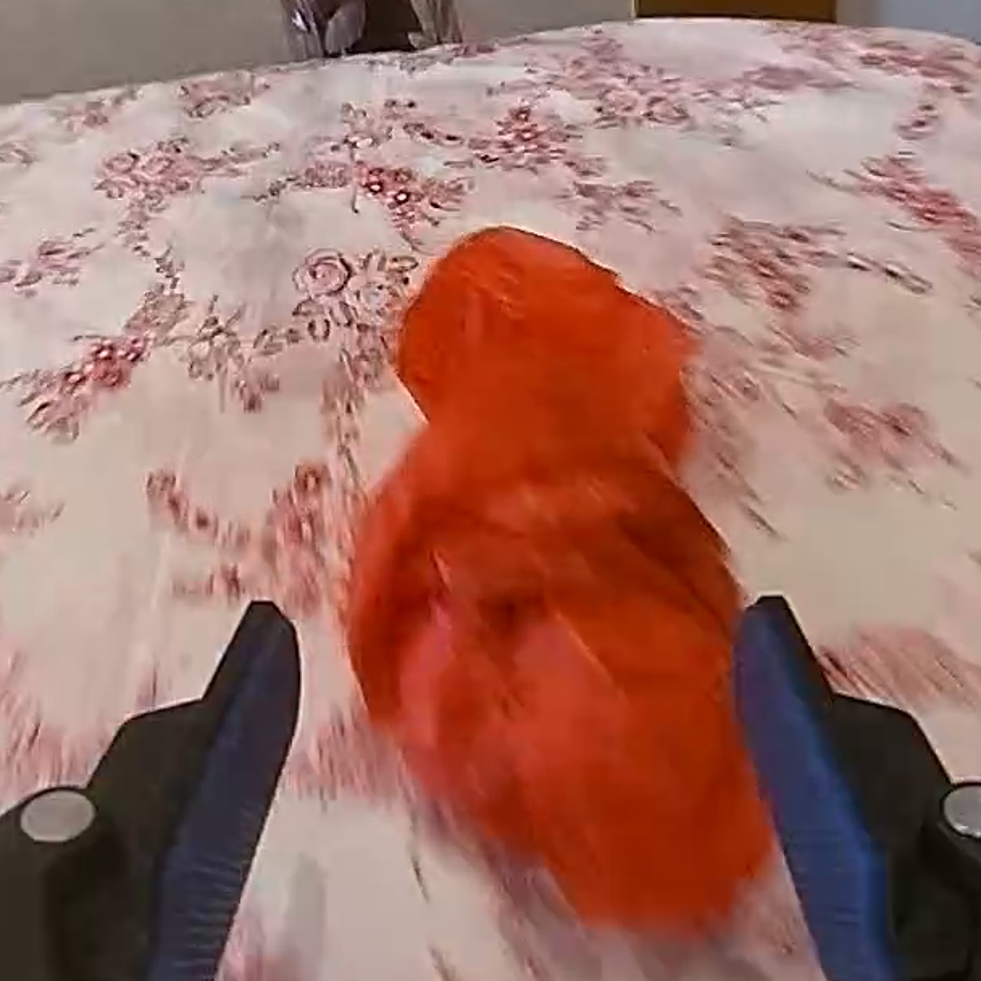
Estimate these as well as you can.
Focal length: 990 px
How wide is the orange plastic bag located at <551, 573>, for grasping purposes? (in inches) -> 2.5 inches
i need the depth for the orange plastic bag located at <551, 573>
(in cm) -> 15.0 centimeters
